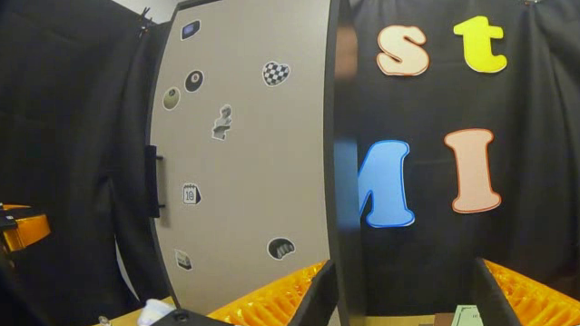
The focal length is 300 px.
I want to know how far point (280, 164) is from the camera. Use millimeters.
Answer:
Roughly 518 mm
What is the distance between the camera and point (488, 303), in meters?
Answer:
Roughly 0.101 m
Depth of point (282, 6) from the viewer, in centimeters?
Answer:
Roughly 51.8 cm
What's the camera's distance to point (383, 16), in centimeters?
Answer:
Roughly 87.9 cm
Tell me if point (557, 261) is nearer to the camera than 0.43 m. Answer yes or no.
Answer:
No
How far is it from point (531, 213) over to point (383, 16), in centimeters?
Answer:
Roughly 94.1 cm
